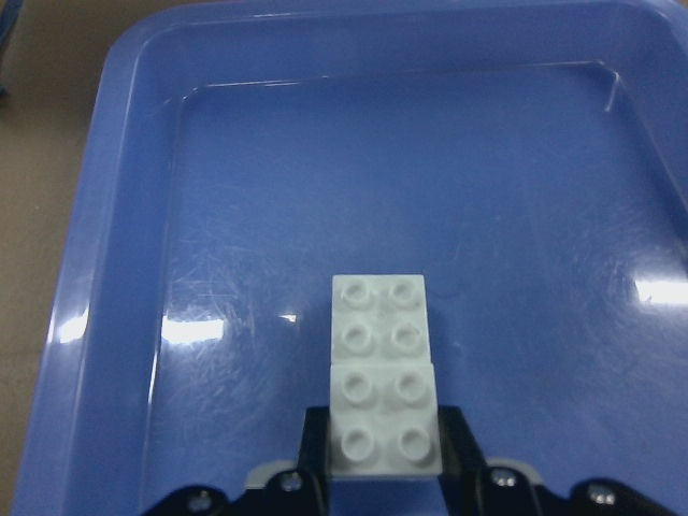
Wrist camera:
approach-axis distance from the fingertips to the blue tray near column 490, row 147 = 8.0 cm
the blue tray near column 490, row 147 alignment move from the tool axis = 5.4 cm to the right / 10.0 cm up
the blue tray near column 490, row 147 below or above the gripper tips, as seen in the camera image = above
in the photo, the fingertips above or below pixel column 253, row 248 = below
